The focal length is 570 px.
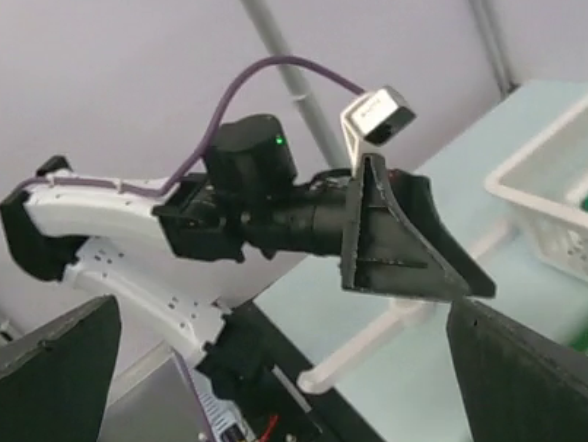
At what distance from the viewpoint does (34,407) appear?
0.098 meters

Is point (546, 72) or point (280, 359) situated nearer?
point (280, 359)

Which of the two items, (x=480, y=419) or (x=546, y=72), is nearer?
(x=480, y=419)

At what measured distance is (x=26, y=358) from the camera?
9.6 centimetres

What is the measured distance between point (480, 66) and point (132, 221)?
2.751ft

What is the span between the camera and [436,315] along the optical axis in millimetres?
745

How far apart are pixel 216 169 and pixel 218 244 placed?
7.6 cm

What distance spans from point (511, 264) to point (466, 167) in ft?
0.868

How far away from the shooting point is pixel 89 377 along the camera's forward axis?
125 mm

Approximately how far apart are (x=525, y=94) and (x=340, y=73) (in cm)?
35.4

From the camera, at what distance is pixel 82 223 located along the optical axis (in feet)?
1.961

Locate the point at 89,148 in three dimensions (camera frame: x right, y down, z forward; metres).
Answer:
(-0.315, -0.112, 0.877)

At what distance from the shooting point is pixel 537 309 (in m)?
0.674

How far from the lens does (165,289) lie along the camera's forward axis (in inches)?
27.09

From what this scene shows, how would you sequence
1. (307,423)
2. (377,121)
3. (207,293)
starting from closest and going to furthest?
(377,121) → (307,423) → (207,293)

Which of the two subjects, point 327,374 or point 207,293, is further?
point 207,293

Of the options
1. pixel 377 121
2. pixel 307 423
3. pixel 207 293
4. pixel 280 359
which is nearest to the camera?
pixel 377 121

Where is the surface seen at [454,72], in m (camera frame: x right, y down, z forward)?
(0.310, -0.287, 1.108)

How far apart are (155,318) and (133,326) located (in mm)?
316

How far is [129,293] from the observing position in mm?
667

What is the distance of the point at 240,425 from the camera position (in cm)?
75.9

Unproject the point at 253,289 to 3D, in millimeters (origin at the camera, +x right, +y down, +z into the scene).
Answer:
(-74, 125, 1031)

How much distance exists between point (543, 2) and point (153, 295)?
2.782 feet
